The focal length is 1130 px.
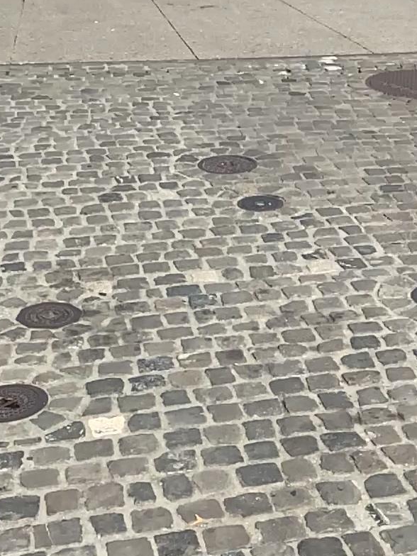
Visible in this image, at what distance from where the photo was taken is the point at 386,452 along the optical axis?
271cm

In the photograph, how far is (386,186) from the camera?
4486 mm

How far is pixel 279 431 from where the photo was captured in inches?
111

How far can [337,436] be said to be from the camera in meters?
2.79
